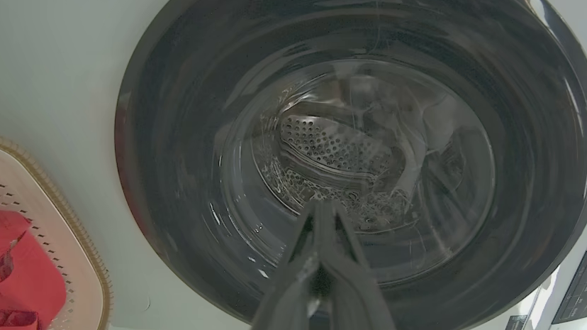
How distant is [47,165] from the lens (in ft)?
1.416

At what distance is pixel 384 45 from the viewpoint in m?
0.304

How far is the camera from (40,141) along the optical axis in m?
0.417

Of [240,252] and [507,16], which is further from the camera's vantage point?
[240,252]

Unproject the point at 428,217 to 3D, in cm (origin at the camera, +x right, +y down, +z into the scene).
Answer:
(16.1, 6.2, 40.0)

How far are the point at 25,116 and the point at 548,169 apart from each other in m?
0.542

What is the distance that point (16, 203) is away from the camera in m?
0.391

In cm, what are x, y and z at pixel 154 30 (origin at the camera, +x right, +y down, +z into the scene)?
(-11.5, -11.1, 30.5)

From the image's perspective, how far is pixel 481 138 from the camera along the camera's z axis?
319mm

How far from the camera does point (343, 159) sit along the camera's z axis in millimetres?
407

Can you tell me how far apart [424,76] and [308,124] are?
0.433 feet

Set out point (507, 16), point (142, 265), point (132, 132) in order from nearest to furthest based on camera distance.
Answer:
point (507, 16), point (132, 132), point (142, 265)

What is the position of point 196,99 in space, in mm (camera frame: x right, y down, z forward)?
(-92, -62, 342)

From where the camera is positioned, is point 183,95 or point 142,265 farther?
point 142,265

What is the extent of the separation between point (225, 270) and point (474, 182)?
0.318 meters

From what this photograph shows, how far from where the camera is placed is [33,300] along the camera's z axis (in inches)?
15.97

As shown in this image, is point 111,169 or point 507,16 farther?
point 111,169

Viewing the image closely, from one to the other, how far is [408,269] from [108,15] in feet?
1.391

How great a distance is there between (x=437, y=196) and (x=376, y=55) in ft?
0.574

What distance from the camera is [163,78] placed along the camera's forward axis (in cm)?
32.5

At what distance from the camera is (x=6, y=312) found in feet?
1.243

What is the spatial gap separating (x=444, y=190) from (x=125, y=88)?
1.112ft

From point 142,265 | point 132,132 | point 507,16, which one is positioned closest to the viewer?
point 507,16
